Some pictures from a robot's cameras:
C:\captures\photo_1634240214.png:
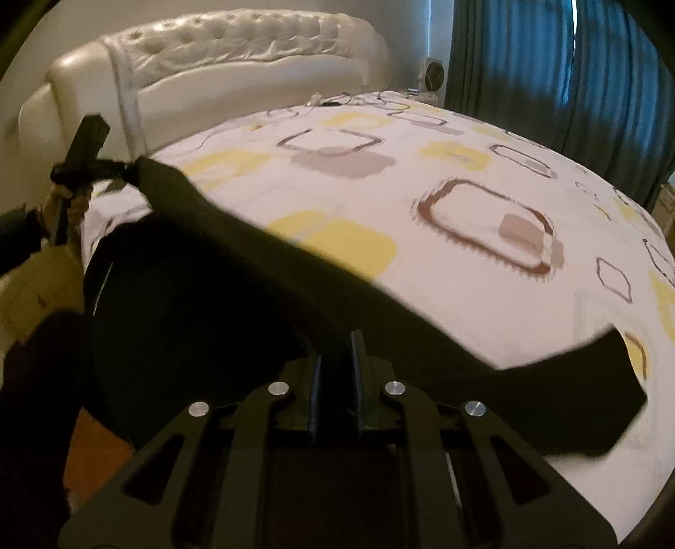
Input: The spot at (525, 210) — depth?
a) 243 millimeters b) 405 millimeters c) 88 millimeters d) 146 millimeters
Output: b
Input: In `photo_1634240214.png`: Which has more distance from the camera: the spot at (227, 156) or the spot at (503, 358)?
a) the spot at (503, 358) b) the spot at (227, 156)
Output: b
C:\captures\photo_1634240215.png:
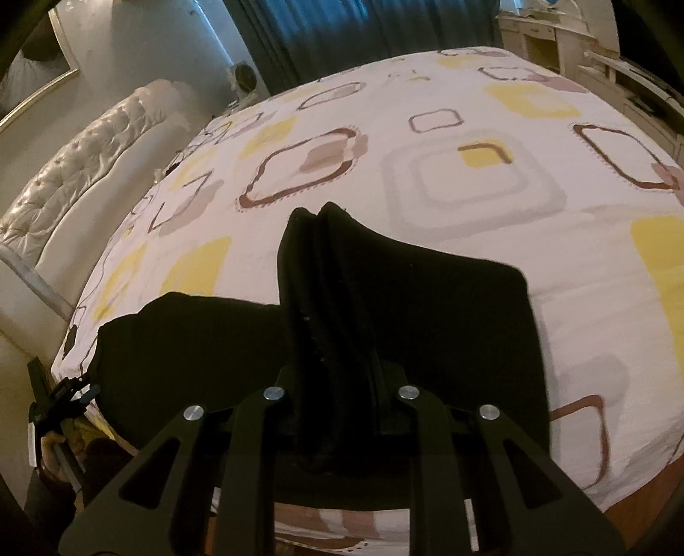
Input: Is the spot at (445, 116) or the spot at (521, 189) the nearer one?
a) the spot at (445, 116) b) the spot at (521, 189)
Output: b
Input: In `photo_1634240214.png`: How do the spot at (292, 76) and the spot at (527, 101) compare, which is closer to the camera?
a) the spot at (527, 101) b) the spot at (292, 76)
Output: b
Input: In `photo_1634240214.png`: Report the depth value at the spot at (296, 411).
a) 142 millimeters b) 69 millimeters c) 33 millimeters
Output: b
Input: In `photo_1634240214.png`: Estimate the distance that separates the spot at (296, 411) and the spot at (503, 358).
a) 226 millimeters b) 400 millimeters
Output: a
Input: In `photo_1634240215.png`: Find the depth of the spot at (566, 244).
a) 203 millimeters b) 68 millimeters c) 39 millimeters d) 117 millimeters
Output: a
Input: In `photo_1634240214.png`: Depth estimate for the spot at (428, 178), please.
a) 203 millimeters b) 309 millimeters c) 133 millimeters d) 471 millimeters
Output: d
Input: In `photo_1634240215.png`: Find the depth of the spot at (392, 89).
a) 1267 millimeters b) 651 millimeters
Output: b
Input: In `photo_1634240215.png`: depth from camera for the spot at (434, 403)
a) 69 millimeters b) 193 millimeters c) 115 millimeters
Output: a
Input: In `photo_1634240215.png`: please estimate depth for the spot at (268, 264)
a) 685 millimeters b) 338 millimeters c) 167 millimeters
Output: b
